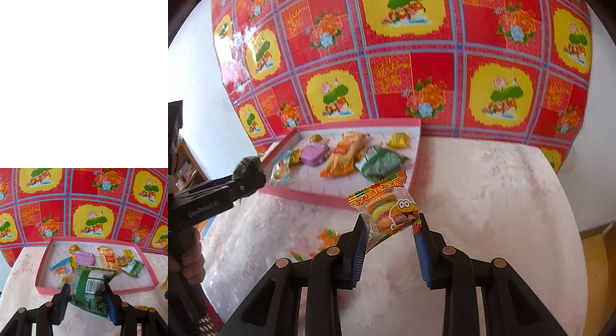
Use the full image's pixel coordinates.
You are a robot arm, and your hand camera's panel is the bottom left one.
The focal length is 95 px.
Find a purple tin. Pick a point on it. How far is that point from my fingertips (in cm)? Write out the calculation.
Where the fingertips would meet: at (85, 286), depth ~ 13.1 cm
Purple tin: at (85, 259), depth ~ 22.6 cm
Forward = object depth - fingertip depth = 22.6 - 13.1 = 9.5 cm
Right of the fingertips ~ -0.2 cm
Down from the fingertips ~ -3.9 cm
Distance = sqrt(forward**2 + right**2 + down**2) = sqrt(9.5**2 + (-0.2)**2 + (-3.9)**2) = 10.3 cm
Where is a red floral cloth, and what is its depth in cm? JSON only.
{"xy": [93, 195], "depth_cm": 18.8}
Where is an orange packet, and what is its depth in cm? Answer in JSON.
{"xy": [107, 258], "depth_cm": 23.3}
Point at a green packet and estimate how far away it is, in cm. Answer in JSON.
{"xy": [133, 267], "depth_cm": 21.3}
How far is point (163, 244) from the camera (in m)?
0.299
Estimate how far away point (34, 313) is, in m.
0.063
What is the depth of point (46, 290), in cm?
15.6
